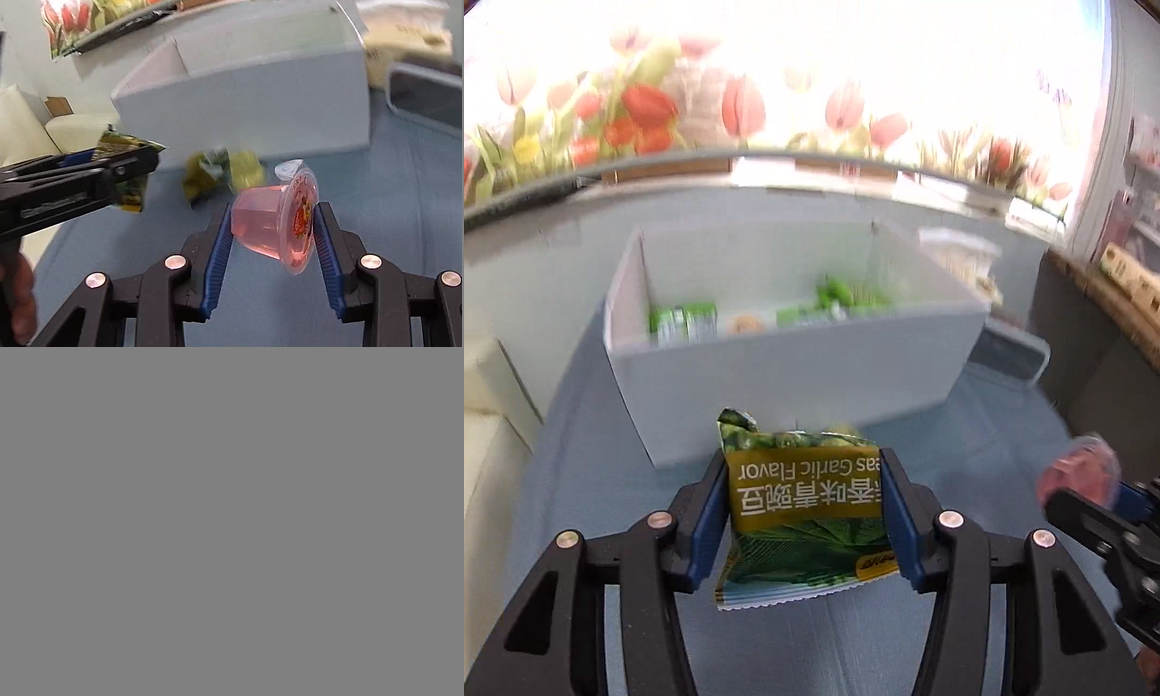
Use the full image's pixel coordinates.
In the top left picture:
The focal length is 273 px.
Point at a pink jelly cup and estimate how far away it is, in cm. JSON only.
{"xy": [273, 222], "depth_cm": 10.4}
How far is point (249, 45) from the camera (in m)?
0.429
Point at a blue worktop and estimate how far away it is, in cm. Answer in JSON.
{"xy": [430, 210], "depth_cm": 20.8}
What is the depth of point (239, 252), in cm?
22.7
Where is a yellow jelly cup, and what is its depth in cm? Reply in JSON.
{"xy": [249, 173], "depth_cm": 28.0}
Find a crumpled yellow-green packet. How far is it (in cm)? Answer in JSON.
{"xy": [205, 175], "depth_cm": 27.7}
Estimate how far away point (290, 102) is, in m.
0.263
